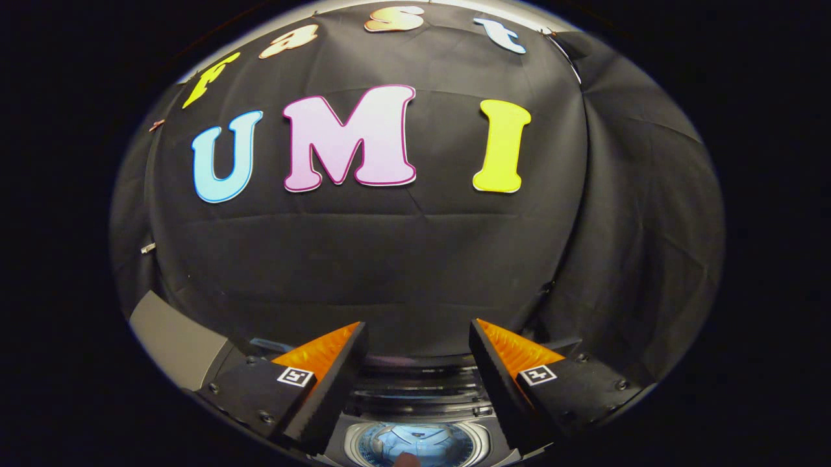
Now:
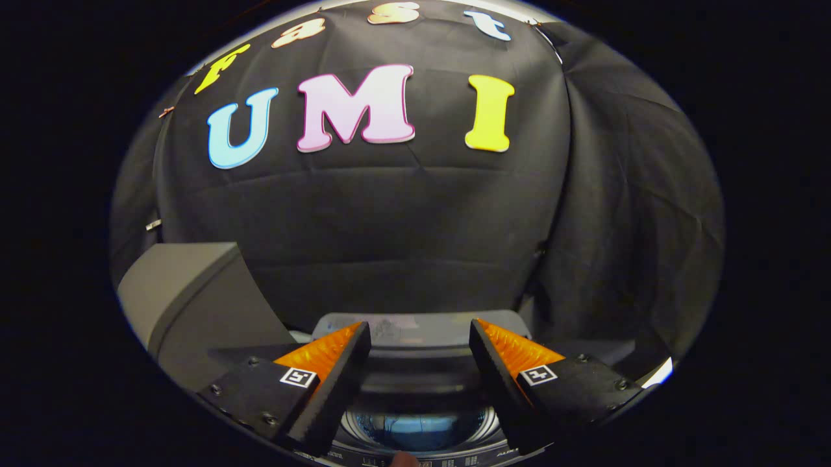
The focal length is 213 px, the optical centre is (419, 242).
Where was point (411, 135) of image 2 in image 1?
[412, 177]
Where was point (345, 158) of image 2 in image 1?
[337, 202]
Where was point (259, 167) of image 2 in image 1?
[246, 204]
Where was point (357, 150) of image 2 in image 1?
[350, 193]
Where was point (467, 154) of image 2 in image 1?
[474, 197]
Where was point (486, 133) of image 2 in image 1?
[497, 172]
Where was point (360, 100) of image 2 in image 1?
[353, 132]
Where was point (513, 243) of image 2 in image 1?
[516, 286]
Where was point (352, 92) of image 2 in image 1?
[343, 120]
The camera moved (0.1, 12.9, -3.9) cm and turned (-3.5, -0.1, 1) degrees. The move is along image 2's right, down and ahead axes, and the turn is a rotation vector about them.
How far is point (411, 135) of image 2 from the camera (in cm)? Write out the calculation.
Same point in image 1: (412, 177)
Lens distortion: too large to triangulate
Depth ≈ 53.4 cm
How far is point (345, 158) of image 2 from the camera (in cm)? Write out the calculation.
Same point in image 1: (337, 202)
Lens distortion: too large to triangulate
Depth ≈ 54.2 cm
